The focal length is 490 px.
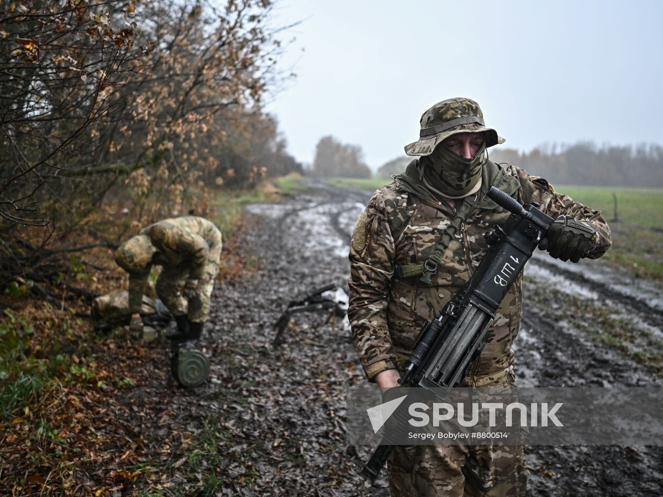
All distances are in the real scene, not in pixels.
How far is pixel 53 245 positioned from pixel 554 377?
863 cm

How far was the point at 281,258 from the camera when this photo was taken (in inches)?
554

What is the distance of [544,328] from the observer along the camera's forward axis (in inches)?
319

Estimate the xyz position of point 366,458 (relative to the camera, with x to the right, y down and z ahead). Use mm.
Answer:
(333, 1990, 4662)

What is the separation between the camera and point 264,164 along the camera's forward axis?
32.6 meters

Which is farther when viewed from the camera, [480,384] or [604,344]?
[604,344]

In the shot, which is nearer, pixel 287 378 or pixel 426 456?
pixel 426 456

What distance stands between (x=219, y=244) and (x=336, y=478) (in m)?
4.30

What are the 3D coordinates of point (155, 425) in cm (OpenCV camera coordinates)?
(-177, 179, 491)

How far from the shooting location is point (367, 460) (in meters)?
4.67

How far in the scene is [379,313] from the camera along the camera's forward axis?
2.90 meters

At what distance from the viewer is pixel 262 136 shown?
1091 inches

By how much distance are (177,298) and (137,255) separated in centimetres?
96

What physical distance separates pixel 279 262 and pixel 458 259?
10.7 meters

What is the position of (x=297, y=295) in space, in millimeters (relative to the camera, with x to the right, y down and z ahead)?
(-696, 970, 10056)

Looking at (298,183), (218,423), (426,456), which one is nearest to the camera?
(426,456)

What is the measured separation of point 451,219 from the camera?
297 cm

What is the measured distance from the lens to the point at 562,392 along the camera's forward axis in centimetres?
594

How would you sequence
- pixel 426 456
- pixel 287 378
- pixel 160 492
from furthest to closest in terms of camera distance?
1. pixel 287 378
2. pixel 160 492
3. pixel 426 456

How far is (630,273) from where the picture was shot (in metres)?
12.4

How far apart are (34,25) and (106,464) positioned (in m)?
5.95

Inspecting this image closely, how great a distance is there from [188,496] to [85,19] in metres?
4.11

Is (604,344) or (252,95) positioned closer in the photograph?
(604,344)
